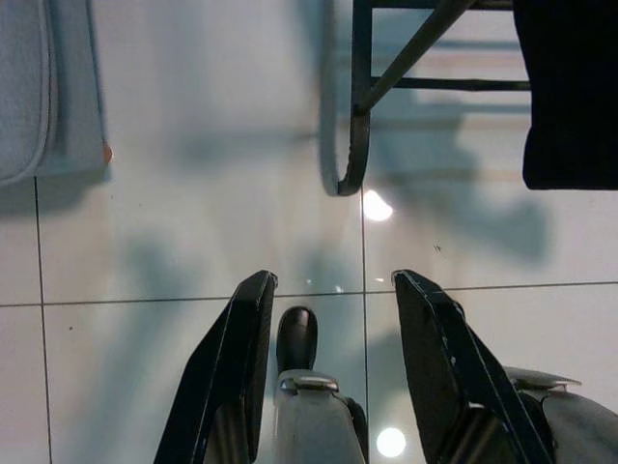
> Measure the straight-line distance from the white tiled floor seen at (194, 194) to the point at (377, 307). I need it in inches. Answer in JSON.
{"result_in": 14.3}
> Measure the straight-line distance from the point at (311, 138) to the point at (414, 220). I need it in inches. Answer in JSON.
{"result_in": 8.9}
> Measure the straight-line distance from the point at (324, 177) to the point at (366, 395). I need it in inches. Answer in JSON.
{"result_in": 15.0}
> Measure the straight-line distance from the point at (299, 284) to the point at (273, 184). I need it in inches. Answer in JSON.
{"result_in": 6.9}
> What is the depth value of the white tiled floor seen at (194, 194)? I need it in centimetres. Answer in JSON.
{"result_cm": 65.6}
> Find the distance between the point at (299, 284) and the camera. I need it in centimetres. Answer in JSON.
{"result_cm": 66.9}
